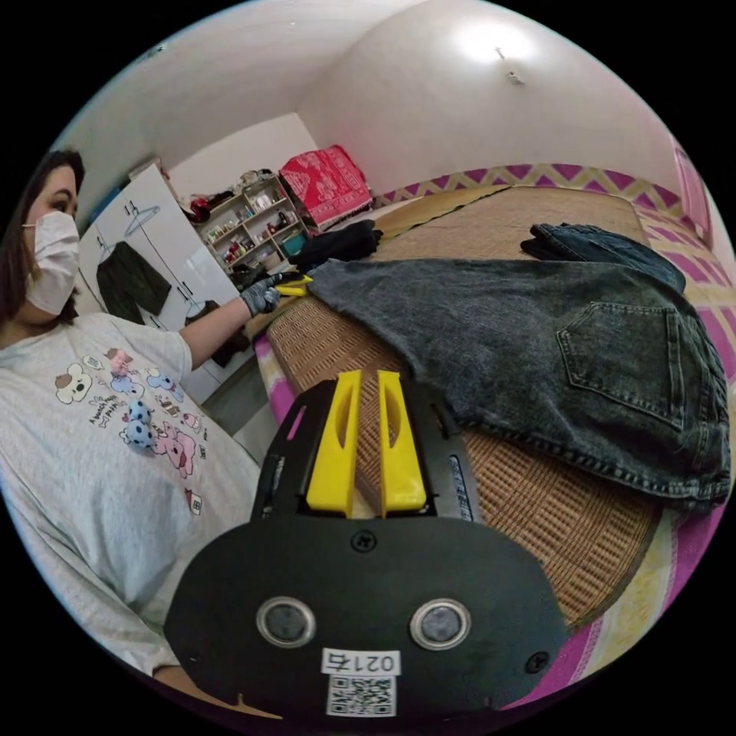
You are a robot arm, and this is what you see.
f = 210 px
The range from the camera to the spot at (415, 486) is 63 mm.
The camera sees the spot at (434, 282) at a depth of 418 mm.
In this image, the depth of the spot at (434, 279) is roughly 425 mm.
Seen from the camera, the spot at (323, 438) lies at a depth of 79 mm.
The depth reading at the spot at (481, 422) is 188 mm.
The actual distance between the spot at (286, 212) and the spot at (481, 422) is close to 3214 mm.
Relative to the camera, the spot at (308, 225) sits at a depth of 2346 mm.
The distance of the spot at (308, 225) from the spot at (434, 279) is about 2735 mm.
